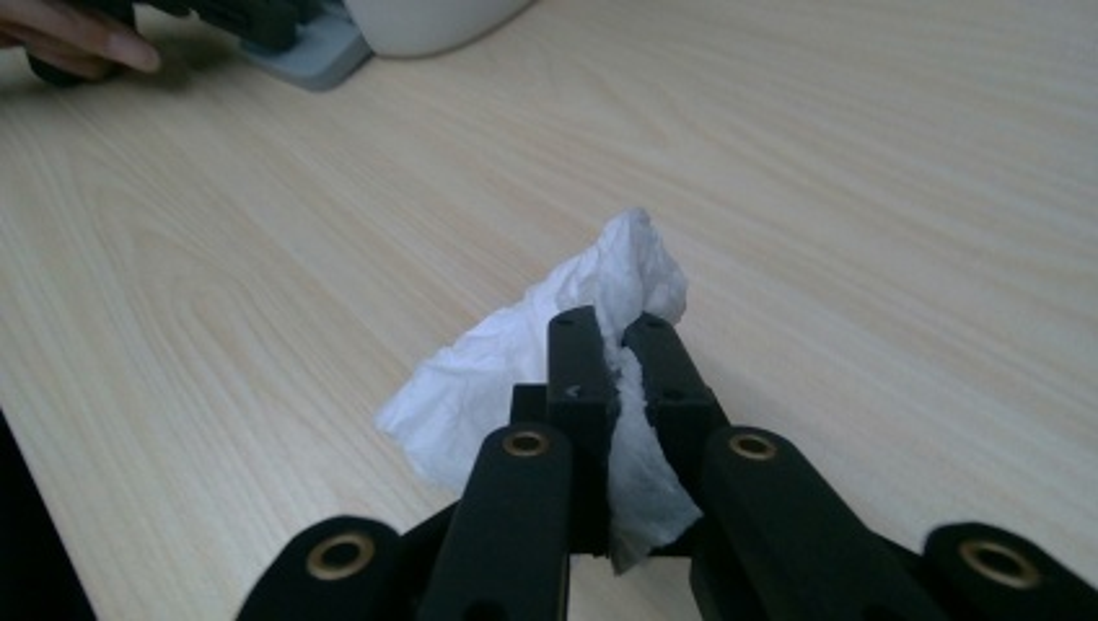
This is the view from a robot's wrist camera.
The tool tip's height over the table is 6 centimetres.
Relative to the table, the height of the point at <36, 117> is 0 centimetres.
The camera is 16 centimetres above the table.
